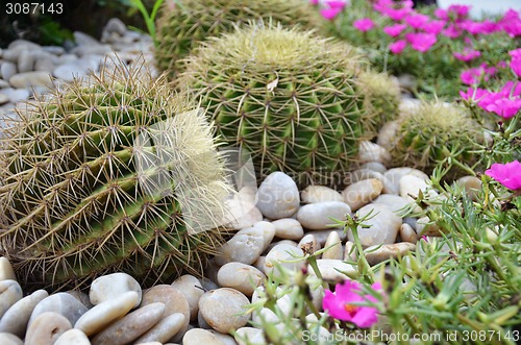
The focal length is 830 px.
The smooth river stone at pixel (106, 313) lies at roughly 644 millimetres from the camera.
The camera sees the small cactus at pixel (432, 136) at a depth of 958 millimetres.
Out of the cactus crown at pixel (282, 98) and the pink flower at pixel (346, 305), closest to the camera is the pink flower.
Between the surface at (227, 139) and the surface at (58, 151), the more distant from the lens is the surface at (227, 139).
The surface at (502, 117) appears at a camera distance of 788 millimetres.
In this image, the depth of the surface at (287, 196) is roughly 851 millimetres.
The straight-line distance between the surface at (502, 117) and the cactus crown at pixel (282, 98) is 225 millimetres.
